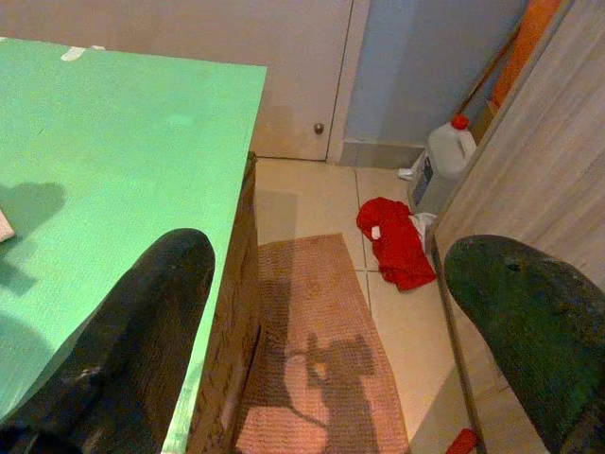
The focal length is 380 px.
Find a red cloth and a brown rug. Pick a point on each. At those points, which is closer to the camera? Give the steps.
Red cloth: pixel (404, 264), depth ≈ 91.3 cm
Brown rug: pixel (319, 394), depth ≈ 77.3 cm
Depths: 77.3 < 91.3
Answer: brown rug
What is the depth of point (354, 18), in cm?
83.8
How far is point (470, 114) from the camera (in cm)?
95.9
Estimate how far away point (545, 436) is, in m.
0.071
